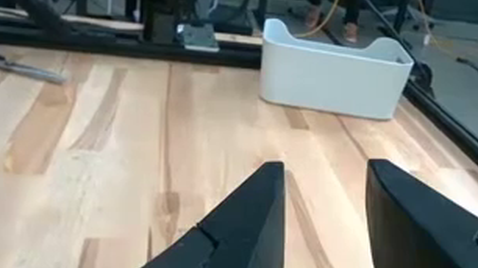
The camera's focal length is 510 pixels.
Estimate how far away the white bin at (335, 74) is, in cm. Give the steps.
Actual size: about 18.5 cm
Edge pixels: (262, 58), (406, 83)
Size in pixels = sqrt((406 - 262)^2 + (83 - 58)^2) = 146 px
Distance from the camera = focal length * actual size / size in pixels = 510 * 18.5 / 146 = 64.6 cm
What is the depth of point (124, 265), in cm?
33.9
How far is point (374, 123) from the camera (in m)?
0.656
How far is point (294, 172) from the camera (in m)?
0.499
